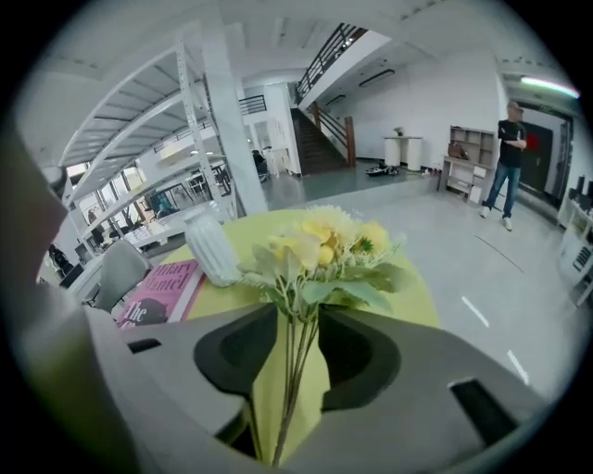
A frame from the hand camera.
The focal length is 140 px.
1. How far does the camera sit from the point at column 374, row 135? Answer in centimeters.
337 cm
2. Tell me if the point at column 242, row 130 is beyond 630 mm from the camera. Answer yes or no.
yes
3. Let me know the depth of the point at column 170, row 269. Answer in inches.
9 in
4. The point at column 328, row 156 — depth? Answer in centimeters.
363 cm
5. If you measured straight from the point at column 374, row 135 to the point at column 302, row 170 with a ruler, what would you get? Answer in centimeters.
260 cm
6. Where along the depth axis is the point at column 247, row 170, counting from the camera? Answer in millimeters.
1225 mm
